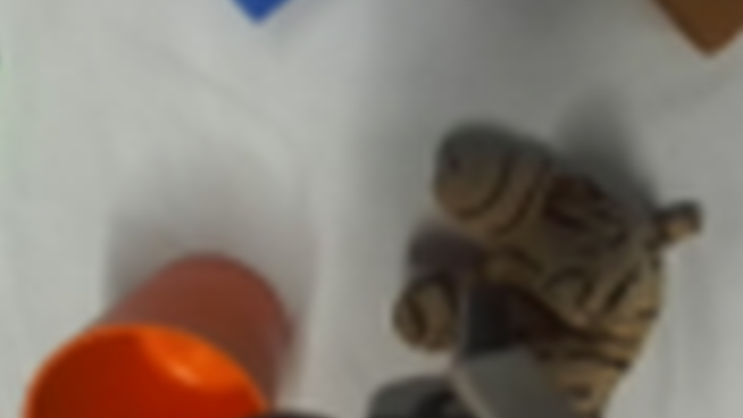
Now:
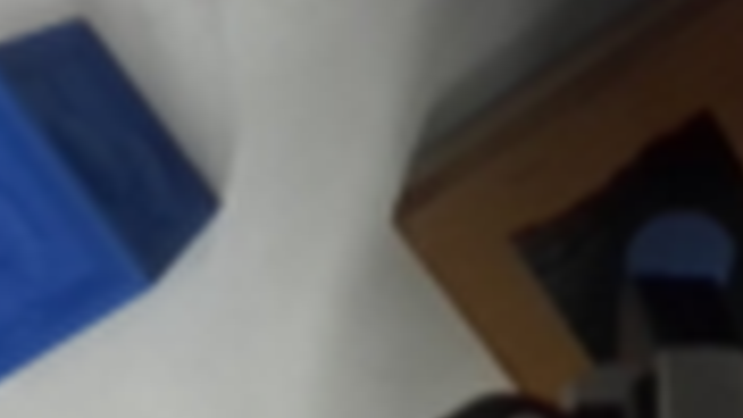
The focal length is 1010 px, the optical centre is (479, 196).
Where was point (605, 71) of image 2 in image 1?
out of view
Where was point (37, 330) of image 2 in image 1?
out of view
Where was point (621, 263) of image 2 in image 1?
out of view
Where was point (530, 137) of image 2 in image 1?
out of view
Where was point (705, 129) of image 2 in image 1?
out of view
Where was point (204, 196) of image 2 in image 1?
out of view
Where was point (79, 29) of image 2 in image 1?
out of view
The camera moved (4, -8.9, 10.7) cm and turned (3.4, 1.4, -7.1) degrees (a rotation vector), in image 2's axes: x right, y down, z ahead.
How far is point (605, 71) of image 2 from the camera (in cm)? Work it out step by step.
Match in image 1: out of view, so can't triangulate
Depth ≈ 20.7 cm
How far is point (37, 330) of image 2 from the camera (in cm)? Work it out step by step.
Match in image 1: out of view, so can't triangulate
Depth ≈ 20.5 cm
